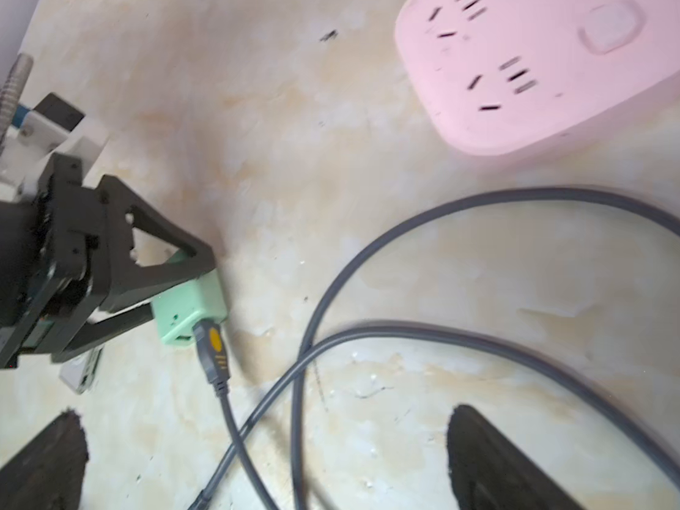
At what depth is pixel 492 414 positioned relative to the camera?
18.9 cm

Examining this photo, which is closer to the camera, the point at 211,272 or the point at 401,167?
the point at 401,167

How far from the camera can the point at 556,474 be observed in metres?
0.178

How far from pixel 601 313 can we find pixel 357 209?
0.110m

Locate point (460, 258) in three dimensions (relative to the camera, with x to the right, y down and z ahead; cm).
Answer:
(5.3, 0.0, 20.4)

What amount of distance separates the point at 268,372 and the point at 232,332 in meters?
0.033

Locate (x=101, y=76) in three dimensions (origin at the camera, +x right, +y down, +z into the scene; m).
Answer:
(-0.252, -0.175, 0.379)

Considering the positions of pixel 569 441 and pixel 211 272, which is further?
pixel 211 272

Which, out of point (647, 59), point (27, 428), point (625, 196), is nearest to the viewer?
point (647, 59)

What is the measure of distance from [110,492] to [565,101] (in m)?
0.327

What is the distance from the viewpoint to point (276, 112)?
267mm

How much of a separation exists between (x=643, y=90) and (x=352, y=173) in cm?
12.4

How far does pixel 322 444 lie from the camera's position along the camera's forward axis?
216 millimetres

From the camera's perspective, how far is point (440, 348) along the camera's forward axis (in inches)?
7.92

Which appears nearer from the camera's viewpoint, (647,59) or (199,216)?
(647,59)

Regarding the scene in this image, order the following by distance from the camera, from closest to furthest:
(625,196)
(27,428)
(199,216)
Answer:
(625,196)
(199,216)
(27,428)

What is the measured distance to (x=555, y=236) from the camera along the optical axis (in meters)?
0.189

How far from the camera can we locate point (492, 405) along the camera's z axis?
189 mm

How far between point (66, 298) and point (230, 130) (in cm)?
15.7

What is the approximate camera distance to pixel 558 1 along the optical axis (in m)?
0.174

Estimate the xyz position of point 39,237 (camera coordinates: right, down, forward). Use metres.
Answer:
(-0.141, -0.007, 0.171)

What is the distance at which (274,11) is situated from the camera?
285mm

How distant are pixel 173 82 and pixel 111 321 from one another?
0.653 feet
